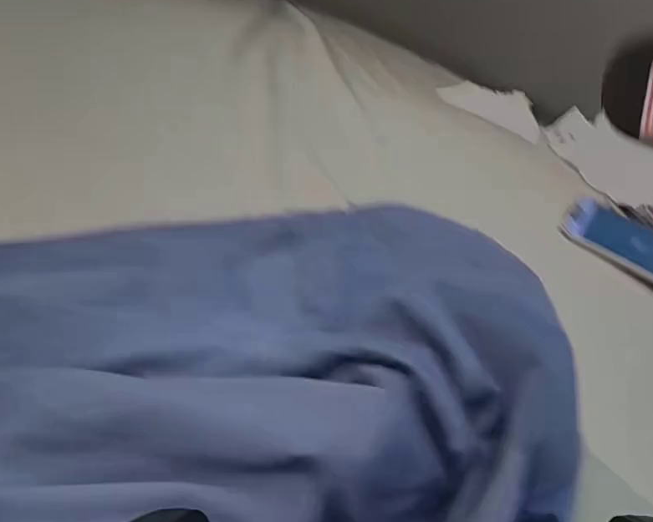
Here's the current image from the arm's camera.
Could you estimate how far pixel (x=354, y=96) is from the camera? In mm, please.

586 mm.

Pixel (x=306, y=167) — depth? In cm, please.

40.7 cm.

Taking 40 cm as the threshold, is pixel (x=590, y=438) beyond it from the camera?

Nope.

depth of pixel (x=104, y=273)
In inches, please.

10.0 in.

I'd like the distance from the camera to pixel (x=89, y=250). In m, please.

0.267 m.

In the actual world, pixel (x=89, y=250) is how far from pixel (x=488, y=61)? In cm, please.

78.1 cm.

